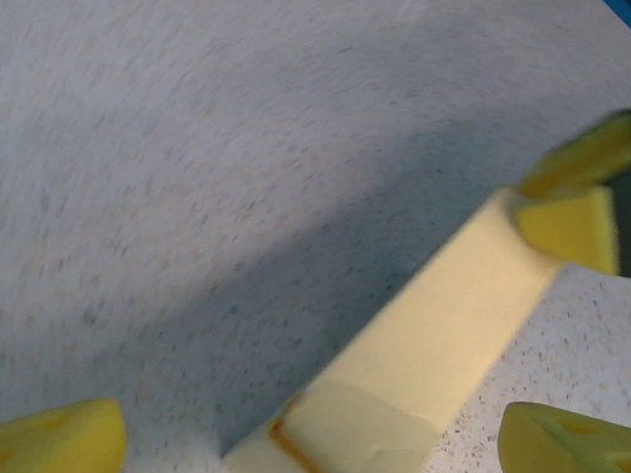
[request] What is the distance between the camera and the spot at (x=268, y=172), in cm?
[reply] 30.5 cm
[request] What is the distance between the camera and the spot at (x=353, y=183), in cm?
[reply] 32.2 cm
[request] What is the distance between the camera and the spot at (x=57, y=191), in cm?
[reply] 25.5 cm
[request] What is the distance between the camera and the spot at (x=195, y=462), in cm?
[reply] 21.2 cm
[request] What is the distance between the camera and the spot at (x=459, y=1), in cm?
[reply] 47.9 cm
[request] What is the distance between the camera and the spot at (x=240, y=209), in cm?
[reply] 28.5 cm
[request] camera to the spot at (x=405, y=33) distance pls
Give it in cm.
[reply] 42.4 cm
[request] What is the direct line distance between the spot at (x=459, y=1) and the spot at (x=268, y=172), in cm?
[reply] 31.3 cm
